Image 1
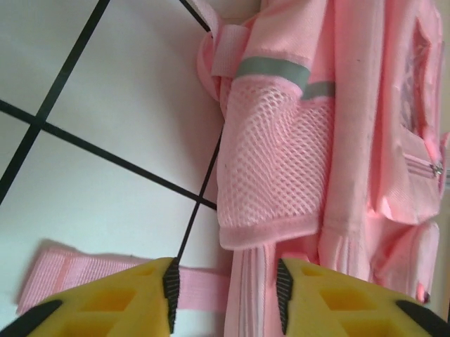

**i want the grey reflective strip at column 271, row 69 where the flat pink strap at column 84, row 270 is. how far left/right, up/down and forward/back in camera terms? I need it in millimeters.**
left: 87 millimetres, down: 93 millimetres, forward: 8 millimetres

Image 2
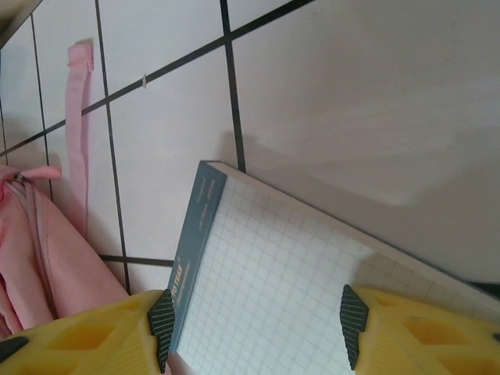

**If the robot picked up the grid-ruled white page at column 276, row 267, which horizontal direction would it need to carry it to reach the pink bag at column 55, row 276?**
left

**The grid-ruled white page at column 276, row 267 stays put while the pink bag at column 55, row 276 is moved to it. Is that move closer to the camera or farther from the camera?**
closer

